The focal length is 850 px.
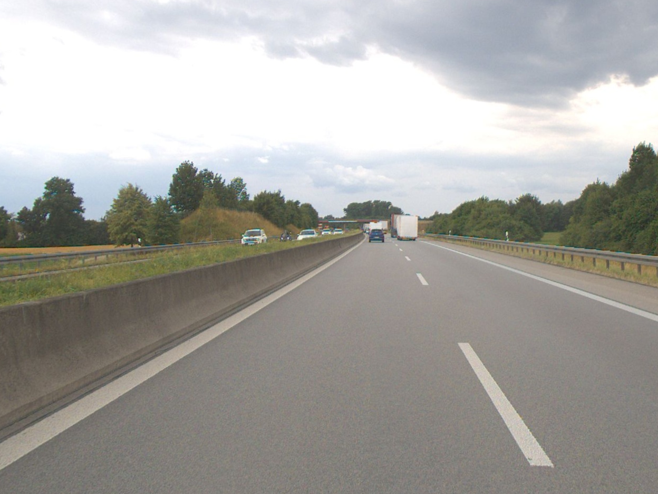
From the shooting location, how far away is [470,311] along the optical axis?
50.8 ft

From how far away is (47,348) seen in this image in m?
7.98

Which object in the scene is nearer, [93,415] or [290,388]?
[93,415]

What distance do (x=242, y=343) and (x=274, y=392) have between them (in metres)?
3.54

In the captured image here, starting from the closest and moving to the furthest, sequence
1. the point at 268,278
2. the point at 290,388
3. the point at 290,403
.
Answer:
the point at 290,403 < the point at 290,388 < the point at 268,278

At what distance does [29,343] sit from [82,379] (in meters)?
0.81

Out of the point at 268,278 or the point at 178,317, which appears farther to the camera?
the point at 268,278

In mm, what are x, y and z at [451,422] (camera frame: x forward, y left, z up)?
(6626, -959, -1305)

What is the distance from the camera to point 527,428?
640 centimetres

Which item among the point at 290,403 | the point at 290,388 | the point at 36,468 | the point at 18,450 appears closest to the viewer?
the point at 36,468

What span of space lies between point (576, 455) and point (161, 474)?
8.93 ft

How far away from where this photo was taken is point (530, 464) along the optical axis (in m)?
5.42

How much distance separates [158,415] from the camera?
278 inches

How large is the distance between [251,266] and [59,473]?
14.1 metres

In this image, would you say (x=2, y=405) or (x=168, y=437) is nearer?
(x=168, y=437)

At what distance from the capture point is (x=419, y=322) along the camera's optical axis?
542 inches

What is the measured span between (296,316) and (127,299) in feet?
15.4

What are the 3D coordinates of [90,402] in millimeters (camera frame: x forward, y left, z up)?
(7620, 2046, -1282)

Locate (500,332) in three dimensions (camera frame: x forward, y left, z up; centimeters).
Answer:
(1236, -251, -119)

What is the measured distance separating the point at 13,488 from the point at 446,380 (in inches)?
177

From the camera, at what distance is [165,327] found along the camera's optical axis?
11.6 metres

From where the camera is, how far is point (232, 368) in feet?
30.9

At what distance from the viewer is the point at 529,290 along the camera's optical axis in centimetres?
2052
